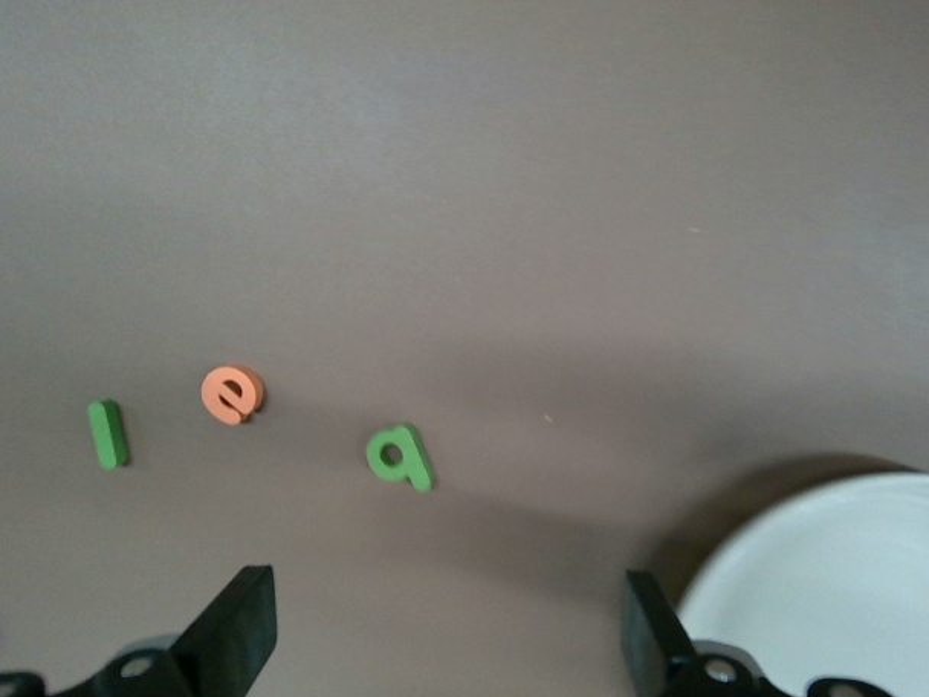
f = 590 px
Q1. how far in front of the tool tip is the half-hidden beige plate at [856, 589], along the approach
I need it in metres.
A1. 0.108

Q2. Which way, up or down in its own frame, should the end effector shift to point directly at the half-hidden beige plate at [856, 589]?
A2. down

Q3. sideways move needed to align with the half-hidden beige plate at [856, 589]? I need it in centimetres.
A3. right: 18.5

